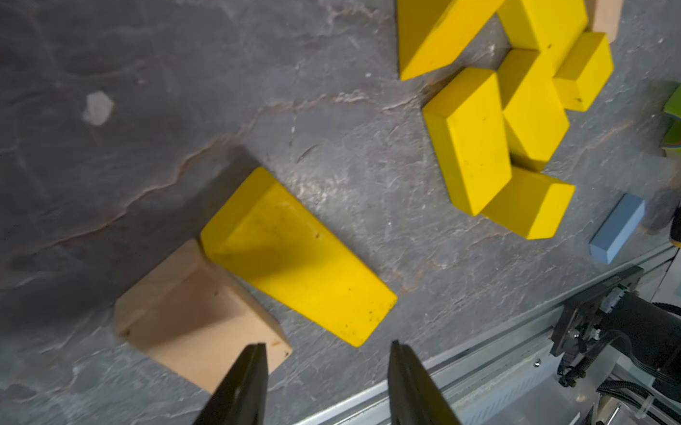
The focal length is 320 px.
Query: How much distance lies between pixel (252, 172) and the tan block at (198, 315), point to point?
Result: 1.8 inches
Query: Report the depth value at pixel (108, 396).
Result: 4.3 inches
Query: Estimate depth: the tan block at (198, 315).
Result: 4.0 inches
